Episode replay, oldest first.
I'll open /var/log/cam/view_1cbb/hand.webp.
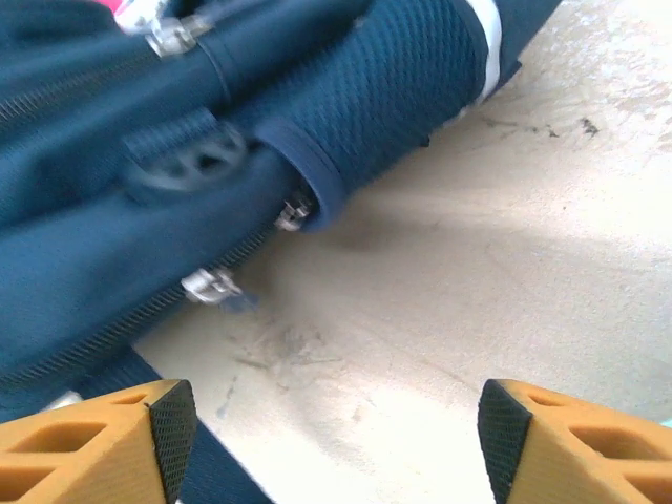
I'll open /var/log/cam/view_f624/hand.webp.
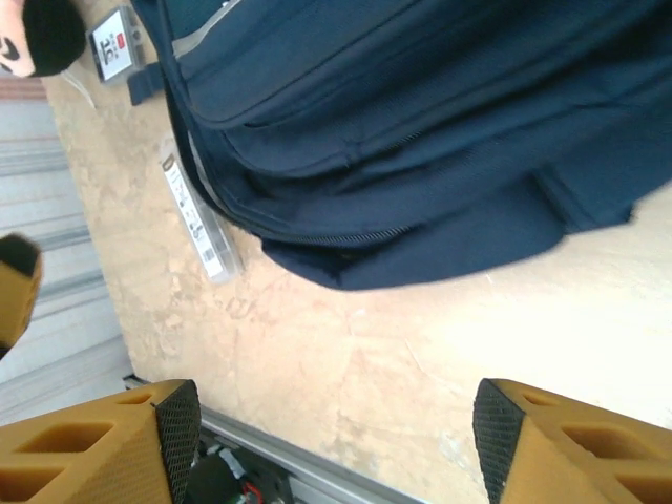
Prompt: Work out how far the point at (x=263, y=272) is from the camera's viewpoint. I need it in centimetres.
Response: Around 34.4 centimetres.

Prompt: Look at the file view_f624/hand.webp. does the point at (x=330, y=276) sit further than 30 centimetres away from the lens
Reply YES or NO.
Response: NO

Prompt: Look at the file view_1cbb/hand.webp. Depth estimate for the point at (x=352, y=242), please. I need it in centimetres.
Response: It's roughly 24.7 centimetres from the lens.

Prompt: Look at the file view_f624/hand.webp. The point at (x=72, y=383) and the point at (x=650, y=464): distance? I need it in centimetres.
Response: Roughly 73.9 centimetres in a straight line.

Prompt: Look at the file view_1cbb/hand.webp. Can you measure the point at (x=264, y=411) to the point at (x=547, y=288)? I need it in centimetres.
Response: Around 16.0 centimetres, point to point.

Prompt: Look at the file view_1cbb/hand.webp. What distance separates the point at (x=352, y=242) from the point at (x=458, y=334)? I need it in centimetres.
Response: Around 8.4 centimetres.

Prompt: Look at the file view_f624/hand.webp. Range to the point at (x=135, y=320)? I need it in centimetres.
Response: I'd say 58.2 centimetres.

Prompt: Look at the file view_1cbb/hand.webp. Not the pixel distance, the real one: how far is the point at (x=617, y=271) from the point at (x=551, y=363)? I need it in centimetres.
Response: My estimate is 4.9 centimetres.

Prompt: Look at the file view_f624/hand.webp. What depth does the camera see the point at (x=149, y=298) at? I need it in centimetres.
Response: 52.6 centimetres or so.

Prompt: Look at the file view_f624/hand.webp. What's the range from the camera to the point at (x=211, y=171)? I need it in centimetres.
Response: It's 24.3 centimetres away.

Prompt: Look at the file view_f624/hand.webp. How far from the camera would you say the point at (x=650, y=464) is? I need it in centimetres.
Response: Close to 5.9 centimetres.

